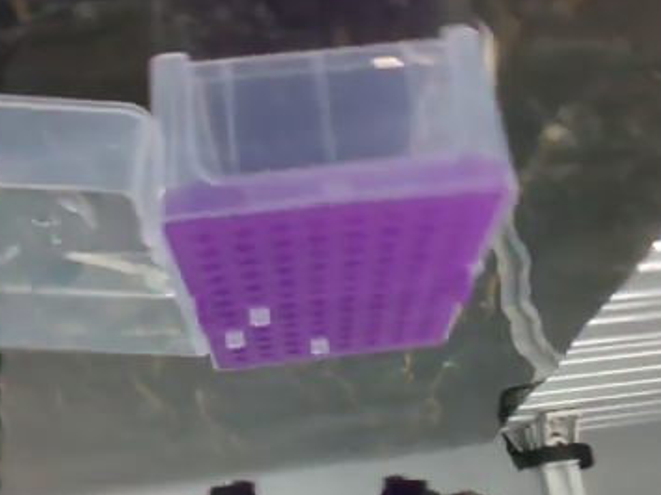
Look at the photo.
What's the distance from my viewpoint to point (127, 373)? Tell me briefly.
Close to 425 mm.

Using depth, how far is point (127, 373) from point (350, 255)? Tell me briefly.
About 247 mm apart.

distance point (391, 458) and point (580, 356)
Tell me briefly.
Somewhere around 299 mm.

Which lies at the greater depth: point (526, 220) or point (580, 356)? Tell me briefly.
I'd go with point (580, 356).

Give me the direct distance from point (526, 220) to point (486, 103). Tell me briefly.
roughly 126 mm

please estimate depth for point (350, 255)
Tell me briefly.
It's about 211 mm away.

